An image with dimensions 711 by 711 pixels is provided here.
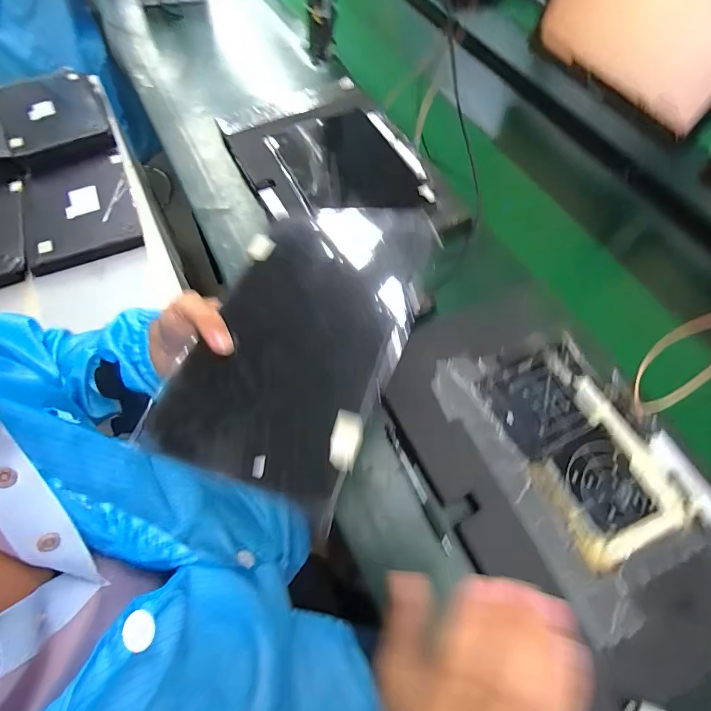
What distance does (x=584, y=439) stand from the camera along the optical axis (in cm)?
40.7

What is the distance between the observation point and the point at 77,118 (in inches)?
30.27

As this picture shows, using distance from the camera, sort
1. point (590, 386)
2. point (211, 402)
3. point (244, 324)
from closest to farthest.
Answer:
1. point (211, 402)
2. point (244, 324)
3. point (590, 386)

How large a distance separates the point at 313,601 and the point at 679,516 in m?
0.454

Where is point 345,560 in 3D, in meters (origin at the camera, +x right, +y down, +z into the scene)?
(-0.018, 0.357, 0.669)

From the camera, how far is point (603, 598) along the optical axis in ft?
1.108

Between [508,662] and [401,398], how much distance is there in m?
0.254

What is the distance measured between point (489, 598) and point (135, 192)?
0.832m

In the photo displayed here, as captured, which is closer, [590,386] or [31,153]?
[590,386]

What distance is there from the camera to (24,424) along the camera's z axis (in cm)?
25.8

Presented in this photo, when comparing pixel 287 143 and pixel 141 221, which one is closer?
pixel 287 143

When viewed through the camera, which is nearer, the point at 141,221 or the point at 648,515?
the point at 648,515

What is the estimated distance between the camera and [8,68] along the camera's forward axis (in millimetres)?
1040

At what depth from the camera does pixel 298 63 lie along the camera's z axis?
791 mm

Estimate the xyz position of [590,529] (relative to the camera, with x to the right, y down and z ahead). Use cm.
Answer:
(22.4, 16.6, 36.7)

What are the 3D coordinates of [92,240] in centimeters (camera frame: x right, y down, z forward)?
(-45.1, -19.7, 65.9)

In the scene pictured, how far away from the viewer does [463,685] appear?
20.5 centimetres

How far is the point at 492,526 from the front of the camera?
374 millimetres

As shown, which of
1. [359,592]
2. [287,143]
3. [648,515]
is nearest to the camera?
[648,515]

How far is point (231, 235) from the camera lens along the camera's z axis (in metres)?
0.563

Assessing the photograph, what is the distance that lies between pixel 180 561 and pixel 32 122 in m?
0.901

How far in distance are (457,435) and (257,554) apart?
0.821 feet

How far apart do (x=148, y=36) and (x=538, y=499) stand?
1.159 metres
